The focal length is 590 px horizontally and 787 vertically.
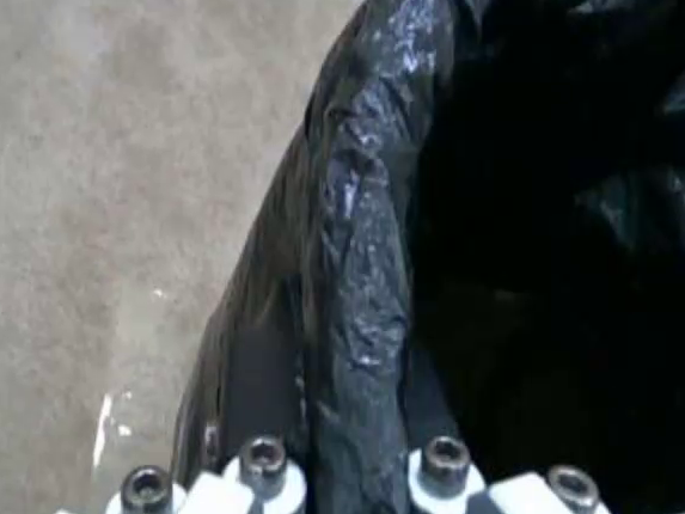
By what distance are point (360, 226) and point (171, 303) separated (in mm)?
469

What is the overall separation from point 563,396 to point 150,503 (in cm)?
21.2

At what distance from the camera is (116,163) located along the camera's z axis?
589mm

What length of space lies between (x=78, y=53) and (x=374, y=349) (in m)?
0.645

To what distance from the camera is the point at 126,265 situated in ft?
1.755

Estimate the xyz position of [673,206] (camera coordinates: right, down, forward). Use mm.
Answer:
(114, -12, 220)

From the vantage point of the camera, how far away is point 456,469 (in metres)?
0.089

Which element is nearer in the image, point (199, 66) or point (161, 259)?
point (161, 259)

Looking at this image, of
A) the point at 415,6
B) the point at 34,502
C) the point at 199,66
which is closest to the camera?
the point at 415,6

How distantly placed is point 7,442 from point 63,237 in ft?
0.534

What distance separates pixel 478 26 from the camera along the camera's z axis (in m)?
0.139

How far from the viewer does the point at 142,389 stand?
1.583ft

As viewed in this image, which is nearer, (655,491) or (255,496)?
(255,496)

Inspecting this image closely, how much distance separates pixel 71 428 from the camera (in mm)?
432

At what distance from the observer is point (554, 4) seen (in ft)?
0.542

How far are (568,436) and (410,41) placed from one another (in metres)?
0.183

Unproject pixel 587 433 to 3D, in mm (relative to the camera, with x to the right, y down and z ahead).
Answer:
(103, 57, 258)

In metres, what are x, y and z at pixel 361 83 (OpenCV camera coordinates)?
(0.003, -0.025, 0.116)

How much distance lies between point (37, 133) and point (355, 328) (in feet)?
1.828

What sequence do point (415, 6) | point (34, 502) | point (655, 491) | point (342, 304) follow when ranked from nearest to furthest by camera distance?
point (342, 304), point (415, 6), point (655, 491), point (34, 502)

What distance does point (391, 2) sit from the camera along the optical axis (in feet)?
0.422

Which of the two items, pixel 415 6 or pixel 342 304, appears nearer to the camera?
pixel 342 304

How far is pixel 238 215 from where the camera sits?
0.647 m
